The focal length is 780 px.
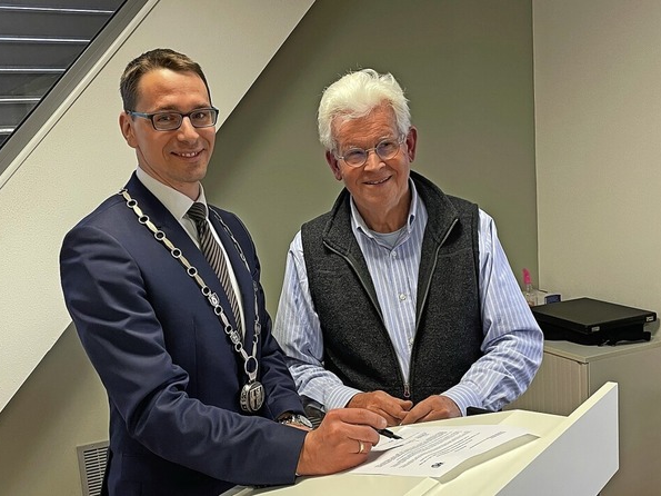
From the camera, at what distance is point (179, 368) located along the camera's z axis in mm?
1287

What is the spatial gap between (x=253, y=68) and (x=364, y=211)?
3.04ft

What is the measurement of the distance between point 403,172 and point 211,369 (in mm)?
672

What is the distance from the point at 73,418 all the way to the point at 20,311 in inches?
18.8

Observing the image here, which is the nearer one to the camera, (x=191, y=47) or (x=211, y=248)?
(x=211, y=248)

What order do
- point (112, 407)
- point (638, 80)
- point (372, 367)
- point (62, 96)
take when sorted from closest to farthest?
point (112, 407), point (372, 367), point (62, 96), point (638, 80)

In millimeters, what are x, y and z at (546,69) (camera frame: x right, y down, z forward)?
(888, -735, 3216)

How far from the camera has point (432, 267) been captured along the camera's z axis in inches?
71.6

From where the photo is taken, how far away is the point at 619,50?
2.87 meters

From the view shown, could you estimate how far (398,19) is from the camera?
2.99m

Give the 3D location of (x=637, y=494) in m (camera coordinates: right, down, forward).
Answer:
(1.09, 0.88, 2.78)

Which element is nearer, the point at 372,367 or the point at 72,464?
the point at 372,367

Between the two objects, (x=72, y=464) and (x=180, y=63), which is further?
(x=72, y=464)

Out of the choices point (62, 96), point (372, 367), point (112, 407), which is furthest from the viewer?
point (62, 96)

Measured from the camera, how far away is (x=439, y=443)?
1.21 m

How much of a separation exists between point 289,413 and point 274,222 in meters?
1.45

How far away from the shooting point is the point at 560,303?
3058 millimetres

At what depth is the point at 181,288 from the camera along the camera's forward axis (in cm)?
137

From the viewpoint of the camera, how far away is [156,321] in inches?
51.1

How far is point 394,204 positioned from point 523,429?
0.74 metres

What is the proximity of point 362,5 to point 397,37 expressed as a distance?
182 millimetres

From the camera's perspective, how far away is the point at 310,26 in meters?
2.86

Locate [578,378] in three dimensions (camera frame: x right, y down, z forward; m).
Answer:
(0.86, 0.45, 2.70)
